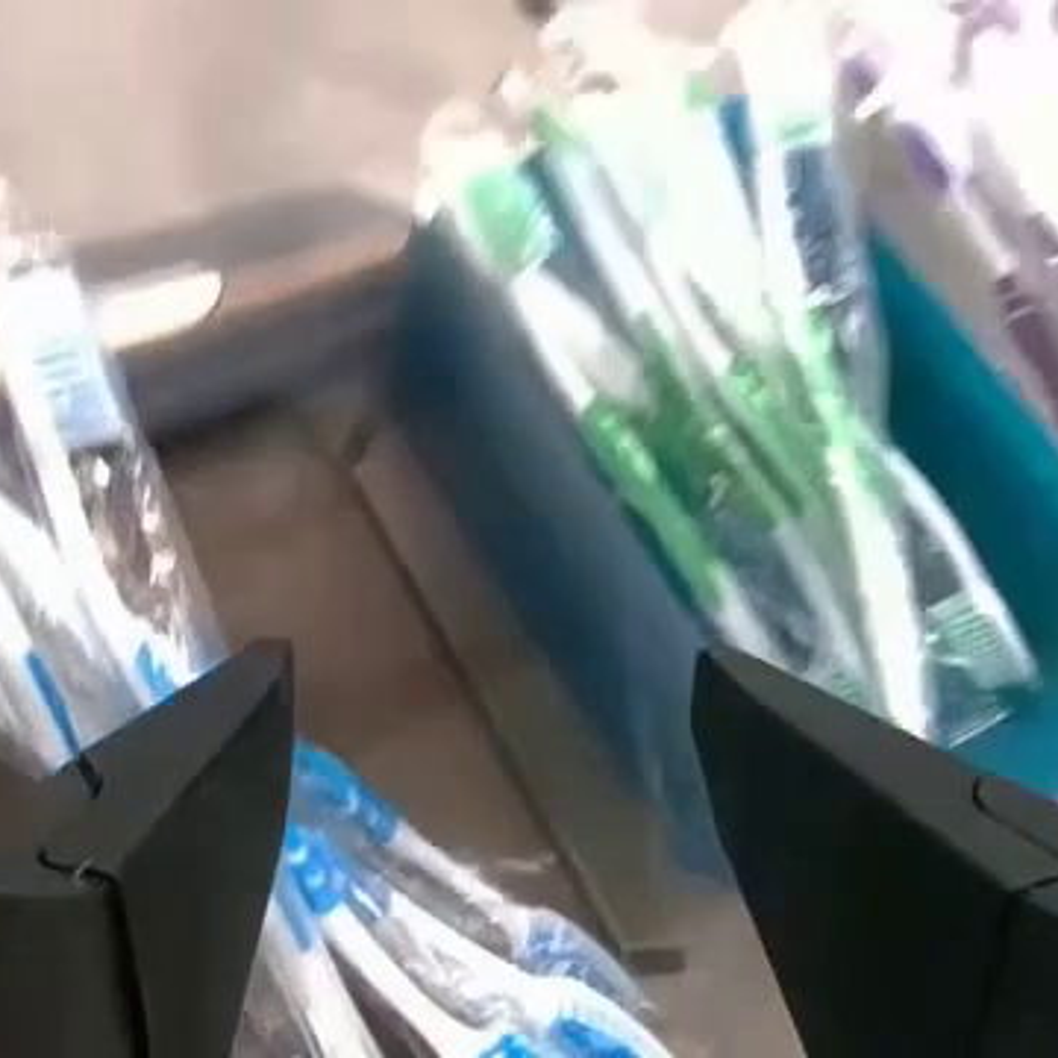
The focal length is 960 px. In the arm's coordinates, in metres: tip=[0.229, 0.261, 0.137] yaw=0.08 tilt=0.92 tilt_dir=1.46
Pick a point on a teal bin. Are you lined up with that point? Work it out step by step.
Teal bin: pixel (997, 559)
Spot straight below the gripper: (368, 859)
Gap right in the image ≈ 0.167 m
Gap up in the image ≈ 0.085 m
Image right, in the arm's axes = (cos(yaw), sin(yaw)) = (cos(0.08), sin(0.08)) = (0.997, 0.080)
Image up, in the arm's axes = (-sin(yaw), cos(yaw)) = (-0.080, 0.997)
Move = gap right · image right + gap up · image up = 0.167 · (0.997, 0.080) + 0.085 · (-0.080, 0.997) = (0.160, 0.098) m
New position = tip + move = (0.229, 0.261) + (0.160, 0.098) = (0.389, 0.359) m
Length of the move = √(0.160² + 0.098²) = 0.188 m
Lined up (within 0.02 m)? 0.188 ≥ 0.02, so no
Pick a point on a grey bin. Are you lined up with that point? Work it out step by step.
Grey bin: pixel (304, 553)
Spot straight below the gripper: (368, 859)
Gap right in the image ≈ -0.011 m
Gap up in the image ≈ 0.086 m
Image right, in the arm's axes = (cos(yaw), sin(yaw)) = (cos(0.08), sin(0.08)) = (0.997, 0.080)
Image up, in the arm's axes = (-sin(yaw), cos(yaw)) = (-0.080, 0.997)
Move = gap right · image right + gap up · image up = -0.011 · (0.997, 0.080) + 0.086 · (-0.080, 0.997) = (-0.018, 0.085) m
New position = tip + move = (0.229, 0.261) + (-0.018, 0.085) = (0.211, 0.346) m
Length of the move = √((-0.018)² + 0.085²) = 0.087 m
Lined up (within 0.02 m)? 0.087 ≥ 0.02, so no
